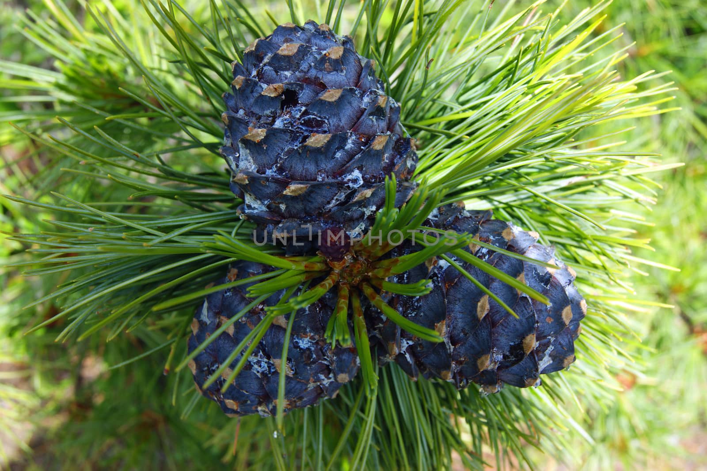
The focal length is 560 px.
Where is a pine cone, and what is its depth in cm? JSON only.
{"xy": [312, 135], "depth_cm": 14.8}
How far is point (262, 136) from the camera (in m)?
0.149
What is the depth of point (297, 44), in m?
0.157
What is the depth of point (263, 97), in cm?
15.3
